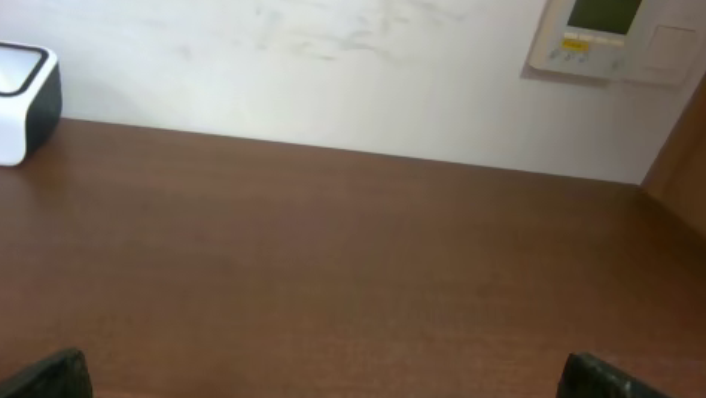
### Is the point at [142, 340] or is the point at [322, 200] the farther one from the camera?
The point at [322, 200] is further away.

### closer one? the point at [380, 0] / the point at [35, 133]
The point at [35, 133], by the look of it.

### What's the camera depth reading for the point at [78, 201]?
42.3 cm or so.

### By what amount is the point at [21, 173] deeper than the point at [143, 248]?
The point at [21, 173] is farther by 6.1 cm.

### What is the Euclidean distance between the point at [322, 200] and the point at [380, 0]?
Approximately 24.7 cm.

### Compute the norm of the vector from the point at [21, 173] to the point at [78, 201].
Around 8.0 cm, point to point.

